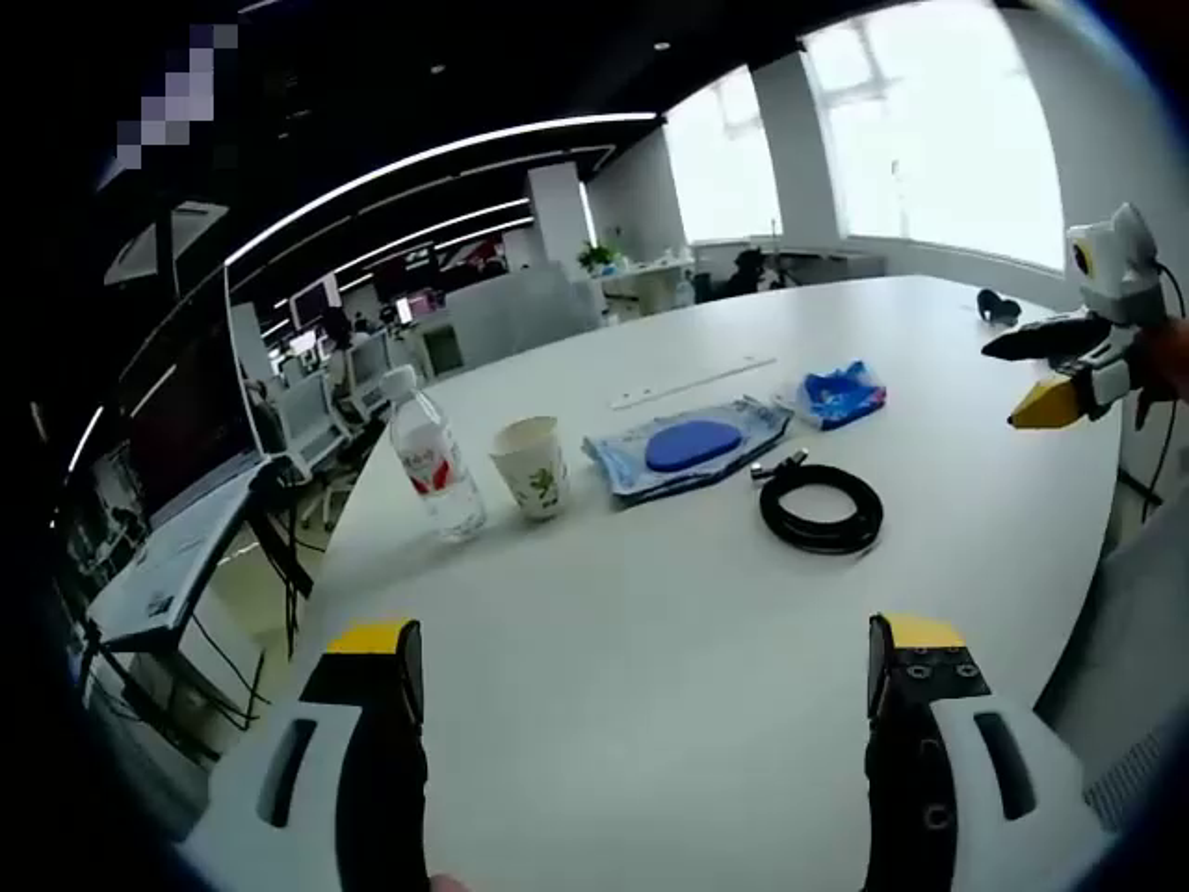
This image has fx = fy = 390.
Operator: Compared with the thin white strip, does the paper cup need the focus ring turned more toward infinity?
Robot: no
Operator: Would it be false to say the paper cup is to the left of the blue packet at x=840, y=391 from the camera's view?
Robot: no
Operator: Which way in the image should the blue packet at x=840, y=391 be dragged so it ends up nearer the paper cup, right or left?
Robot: left
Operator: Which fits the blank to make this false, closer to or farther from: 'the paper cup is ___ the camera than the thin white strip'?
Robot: farther from
